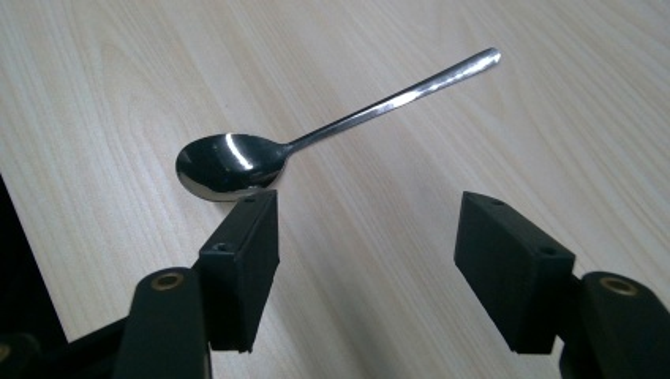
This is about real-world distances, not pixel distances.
The spot at (460, 125) is how far from the spot at (100, 362)?
Close to 0.180 meters.

Report the depth value at the spot at (217, 259).
Roughly 0.071 meters.

What's the range from the camera to the spot at (460, 125)?
Its depth is about 0.187 meters.

Checking: how far is the spot at (560, 212) from my camera right now?
0.177 meters.

